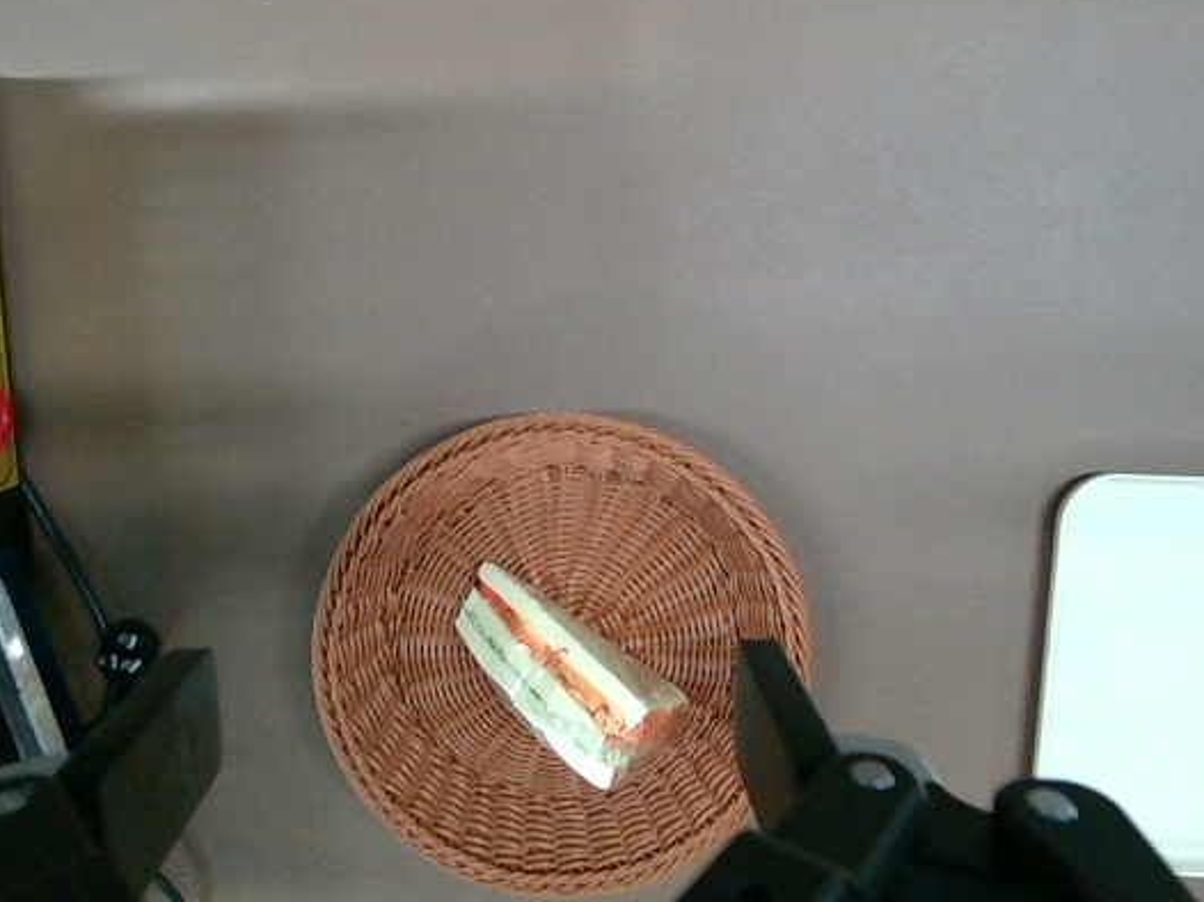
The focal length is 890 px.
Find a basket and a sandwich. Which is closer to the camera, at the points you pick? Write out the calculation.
Basket: at (401, 513), depth ≈ 52.4 cm
Sandwich: at (566, 674), depth ≈ 47.6 cm
Comparison: 47.6 < 52.4
Answer: sandwich
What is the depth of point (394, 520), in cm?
52.5
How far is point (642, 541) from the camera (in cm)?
55.6
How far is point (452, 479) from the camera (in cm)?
53.2
